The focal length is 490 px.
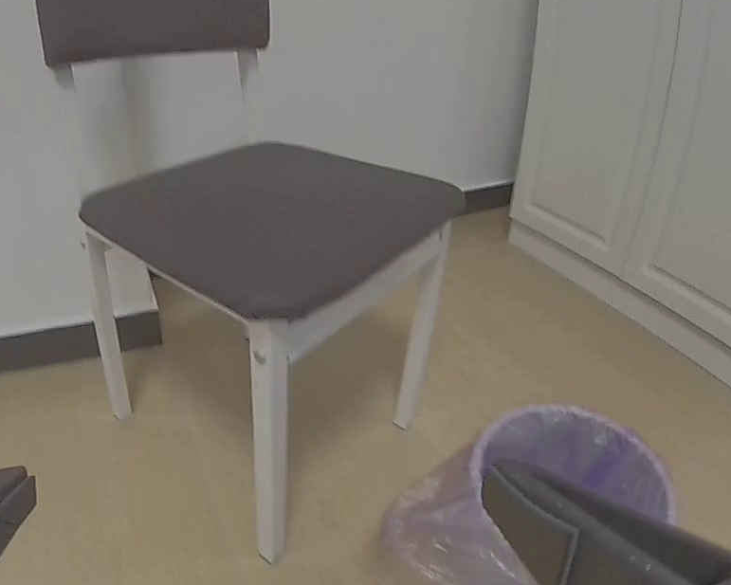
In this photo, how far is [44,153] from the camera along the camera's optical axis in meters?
0.676

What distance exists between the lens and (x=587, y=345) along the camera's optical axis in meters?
1.120

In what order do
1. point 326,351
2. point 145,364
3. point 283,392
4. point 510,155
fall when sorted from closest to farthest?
1. point 283,392
2. point 145,364
3. point 326,351
4. point 510,155

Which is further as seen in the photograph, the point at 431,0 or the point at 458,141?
the point at 458,141

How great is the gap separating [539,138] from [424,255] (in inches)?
34.14

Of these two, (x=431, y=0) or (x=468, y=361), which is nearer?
(x=468, y=361)

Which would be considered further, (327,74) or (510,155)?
(510,155)

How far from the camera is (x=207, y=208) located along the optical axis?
1.748ft

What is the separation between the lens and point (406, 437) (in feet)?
2.793

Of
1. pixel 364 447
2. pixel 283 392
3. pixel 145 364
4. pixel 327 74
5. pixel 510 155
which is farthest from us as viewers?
pixel 510 155

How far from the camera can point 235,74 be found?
1042mm

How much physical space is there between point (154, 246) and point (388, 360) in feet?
2.131

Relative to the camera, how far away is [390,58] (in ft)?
4.073

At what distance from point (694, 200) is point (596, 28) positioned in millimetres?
452

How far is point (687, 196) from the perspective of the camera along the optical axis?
3.283 feet

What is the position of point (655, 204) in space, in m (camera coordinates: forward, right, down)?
(1.074, 0.674, -0.183)

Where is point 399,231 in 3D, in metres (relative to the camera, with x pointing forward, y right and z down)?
(0.523, 0.037, -0.063)

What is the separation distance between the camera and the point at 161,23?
1.808 feet

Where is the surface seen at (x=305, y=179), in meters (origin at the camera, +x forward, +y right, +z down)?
(0.634, -0.076, -0.148)

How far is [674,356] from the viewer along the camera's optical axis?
109.9 cm

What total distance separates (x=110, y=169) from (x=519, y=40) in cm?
130.5

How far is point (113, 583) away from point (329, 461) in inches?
14.75

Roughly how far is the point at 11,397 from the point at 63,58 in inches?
26.03
